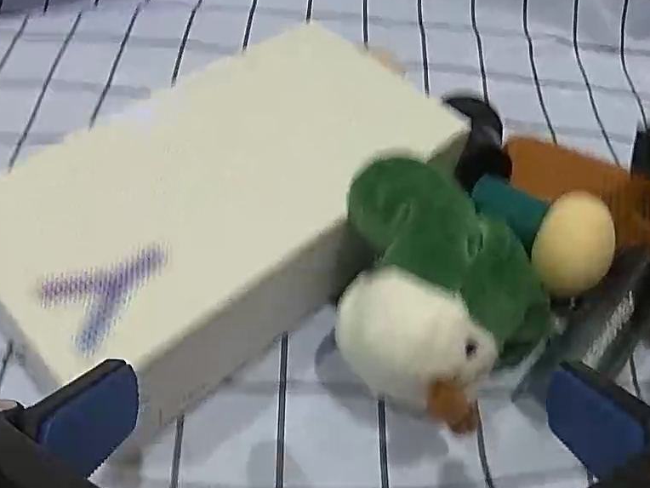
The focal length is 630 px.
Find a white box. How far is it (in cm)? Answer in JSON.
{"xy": [189, 209], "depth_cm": 19.8}
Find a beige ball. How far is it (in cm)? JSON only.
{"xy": [576, 243], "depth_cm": 21.9}
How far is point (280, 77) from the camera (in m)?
0.25
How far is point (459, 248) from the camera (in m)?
0.20
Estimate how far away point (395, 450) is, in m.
0.20
